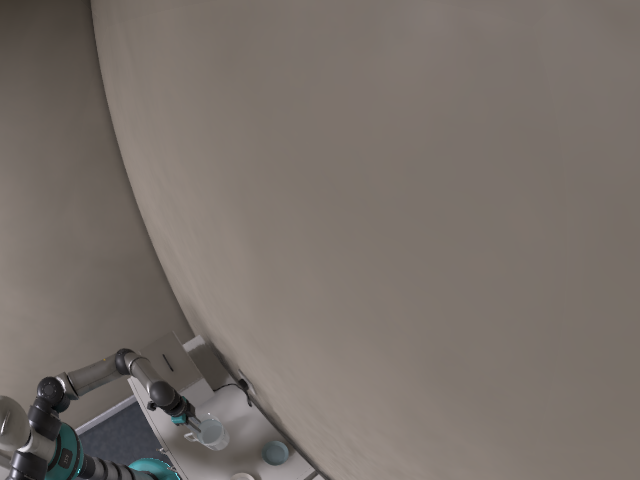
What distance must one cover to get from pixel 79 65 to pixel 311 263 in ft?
3.950

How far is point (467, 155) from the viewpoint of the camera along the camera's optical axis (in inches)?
5.03

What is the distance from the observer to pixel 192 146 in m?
0.382

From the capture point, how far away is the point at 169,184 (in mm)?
574

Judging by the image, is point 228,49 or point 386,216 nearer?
point 386,216

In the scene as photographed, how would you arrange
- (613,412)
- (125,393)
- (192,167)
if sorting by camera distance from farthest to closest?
1. (125,393)
2. (192,167)
3. (613,412)

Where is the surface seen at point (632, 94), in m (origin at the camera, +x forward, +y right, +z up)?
(0.061, 0.107, 0.050)

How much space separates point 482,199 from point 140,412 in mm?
2382

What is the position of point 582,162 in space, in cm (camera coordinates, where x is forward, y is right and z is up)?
(8.8, 10.0, 3.0)

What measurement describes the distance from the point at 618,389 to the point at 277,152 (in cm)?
28.0

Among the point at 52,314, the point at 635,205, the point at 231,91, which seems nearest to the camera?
the point at 635,205

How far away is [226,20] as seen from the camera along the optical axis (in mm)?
208

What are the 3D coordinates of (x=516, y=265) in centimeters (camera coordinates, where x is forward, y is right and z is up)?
(13.1, 9.4, -1.2)

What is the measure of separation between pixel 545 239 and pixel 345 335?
0.215 metres

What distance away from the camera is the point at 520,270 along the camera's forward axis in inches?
5.12

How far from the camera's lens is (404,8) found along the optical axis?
0.112 meters

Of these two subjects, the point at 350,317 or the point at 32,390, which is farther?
the point at 32,390

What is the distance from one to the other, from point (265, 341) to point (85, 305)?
130.3cm

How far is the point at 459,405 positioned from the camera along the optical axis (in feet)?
0.679

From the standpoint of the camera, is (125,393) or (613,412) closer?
(613,412)

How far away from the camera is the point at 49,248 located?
1007mm

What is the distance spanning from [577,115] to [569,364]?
12.5 centimetres

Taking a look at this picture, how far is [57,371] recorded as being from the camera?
1.227m
